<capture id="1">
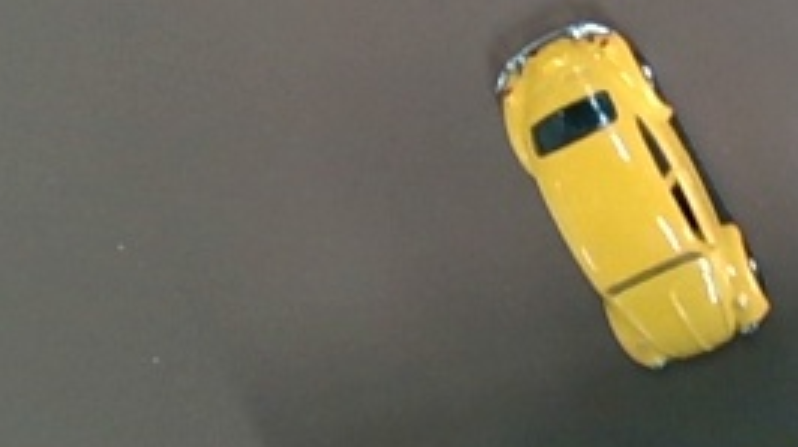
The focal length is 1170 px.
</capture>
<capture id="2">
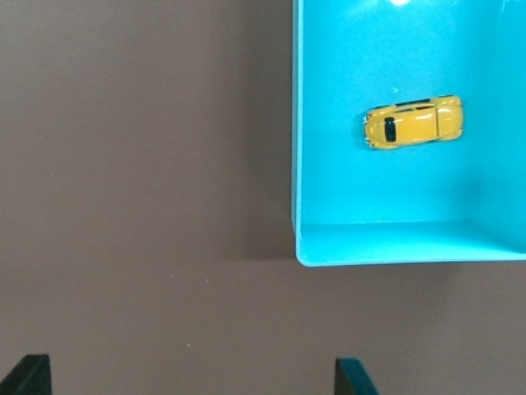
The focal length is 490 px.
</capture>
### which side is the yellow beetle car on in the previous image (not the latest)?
right

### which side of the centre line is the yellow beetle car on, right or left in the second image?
right

